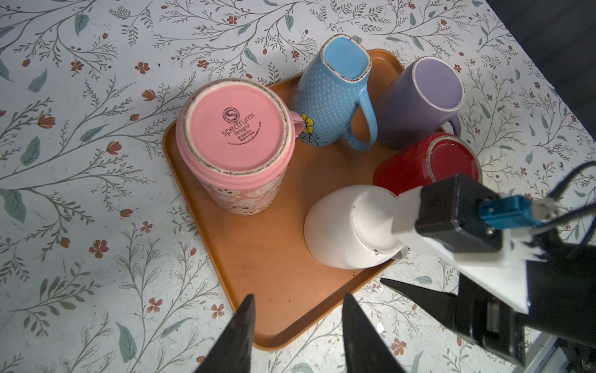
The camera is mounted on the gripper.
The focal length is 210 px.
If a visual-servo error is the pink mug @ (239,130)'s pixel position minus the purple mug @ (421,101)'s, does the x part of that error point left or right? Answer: left
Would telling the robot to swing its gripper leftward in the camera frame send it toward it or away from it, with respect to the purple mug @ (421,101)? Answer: away from it
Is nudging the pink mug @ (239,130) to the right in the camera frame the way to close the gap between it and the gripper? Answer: yes
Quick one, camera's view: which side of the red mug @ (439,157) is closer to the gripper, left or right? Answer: left
